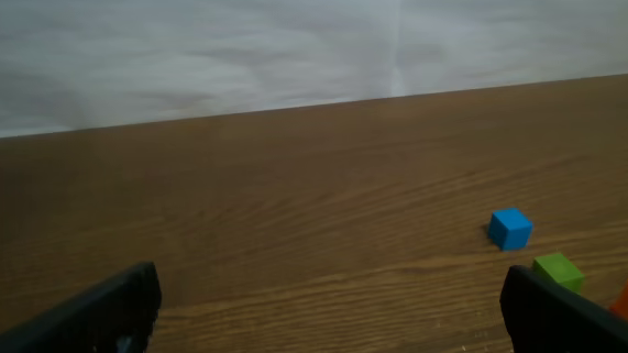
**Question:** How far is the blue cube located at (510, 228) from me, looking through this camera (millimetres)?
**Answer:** 325

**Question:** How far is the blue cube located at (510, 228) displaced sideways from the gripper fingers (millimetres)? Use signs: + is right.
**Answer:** +156

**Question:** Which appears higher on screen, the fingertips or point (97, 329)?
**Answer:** the fingertips

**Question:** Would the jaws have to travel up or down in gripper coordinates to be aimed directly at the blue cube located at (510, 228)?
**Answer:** down

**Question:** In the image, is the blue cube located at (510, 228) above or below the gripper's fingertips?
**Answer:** above

